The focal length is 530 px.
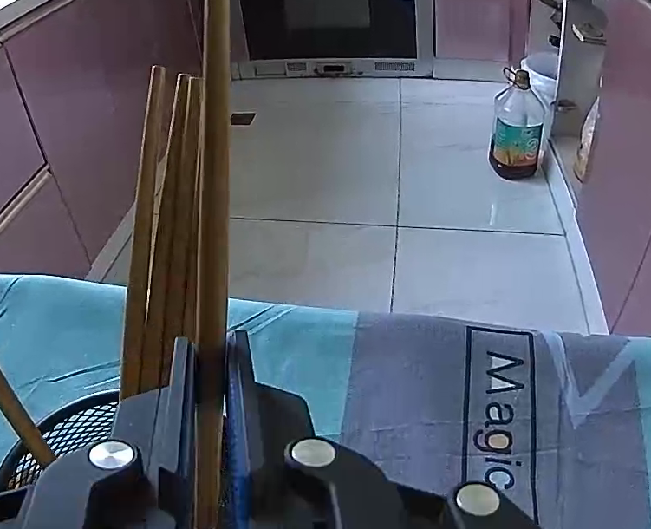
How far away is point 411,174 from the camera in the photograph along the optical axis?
171.0 centimetres

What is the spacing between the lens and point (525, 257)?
4.592ft

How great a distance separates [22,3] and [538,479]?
3.865 feet

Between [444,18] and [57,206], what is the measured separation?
66.84 inches

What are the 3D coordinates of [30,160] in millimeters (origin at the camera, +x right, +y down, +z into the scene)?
(-623, -219, 996)

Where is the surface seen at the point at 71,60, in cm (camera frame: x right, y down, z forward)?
(-59.9, -49.6, 111.2)

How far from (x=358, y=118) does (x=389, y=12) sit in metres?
0.505

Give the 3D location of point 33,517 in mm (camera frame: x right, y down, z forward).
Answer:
(-37, 36, 59)

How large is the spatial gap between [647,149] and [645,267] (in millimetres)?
215

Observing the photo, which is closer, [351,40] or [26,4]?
[26,4]

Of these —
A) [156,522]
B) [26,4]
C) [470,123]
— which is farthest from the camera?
[470,123]

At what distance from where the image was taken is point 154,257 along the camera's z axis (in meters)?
0.145

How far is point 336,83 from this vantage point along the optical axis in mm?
2248

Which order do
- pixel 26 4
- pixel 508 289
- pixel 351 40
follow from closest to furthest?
pixel 26 4
pixel 508 289
pixel 351 40

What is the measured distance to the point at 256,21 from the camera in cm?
214.1

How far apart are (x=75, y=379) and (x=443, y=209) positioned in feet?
4.593

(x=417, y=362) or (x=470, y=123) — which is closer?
(x=417, y=362)

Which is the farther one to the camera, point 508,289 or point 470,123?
point 470,123

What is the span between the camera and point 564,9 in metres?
1.313

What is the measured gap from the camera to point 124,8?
134.5 centimetres

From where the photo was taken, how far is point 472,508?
0.070 m

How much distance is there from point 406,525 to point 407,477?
0.610 feet

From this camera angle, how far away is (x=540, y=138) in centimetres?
156.6
